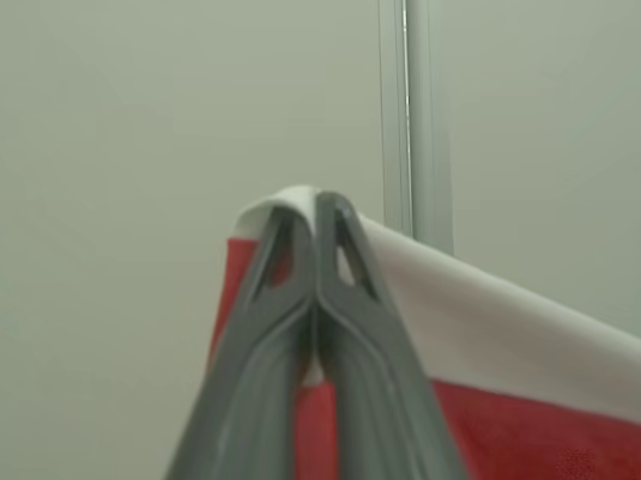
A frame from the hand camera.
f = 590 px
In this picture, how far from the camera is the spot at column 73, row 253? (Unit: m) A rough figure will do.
0.48 meters.
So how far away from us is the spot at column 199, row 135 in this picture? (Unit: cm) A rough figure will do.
52 centimeters.
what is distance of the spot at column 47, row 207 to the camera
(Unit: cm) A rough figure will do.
48 centimeters.
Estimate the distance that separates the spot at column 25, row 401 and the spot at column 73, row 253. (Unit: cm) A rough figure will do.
12 centimeters.
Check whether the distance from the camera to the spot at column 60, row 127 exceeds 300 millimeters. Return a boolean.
True
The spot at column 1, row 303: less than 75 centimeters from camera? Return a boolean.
True
